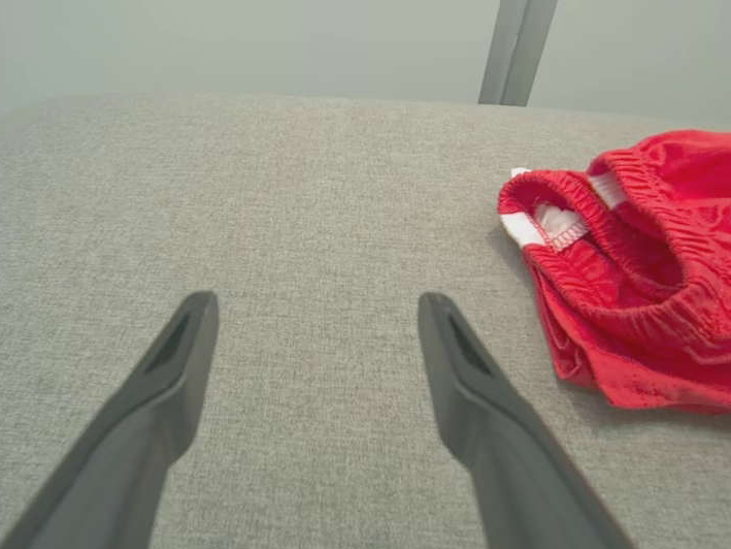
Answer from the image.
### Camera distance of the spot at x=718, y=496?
0.178 meters

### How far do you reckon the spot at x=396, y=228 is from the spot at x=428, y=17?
0.516 meters

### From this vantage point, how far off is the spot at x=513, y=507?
0.069 meters

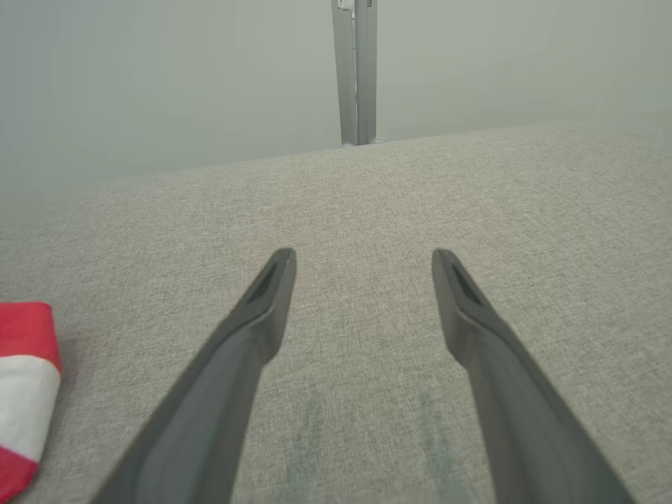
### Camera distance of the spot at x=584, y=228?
0.218 meters

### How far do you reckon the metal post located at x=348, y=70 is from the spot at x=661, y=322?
0.576 meters

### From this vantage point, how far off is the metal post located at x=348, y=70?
0.590 meters

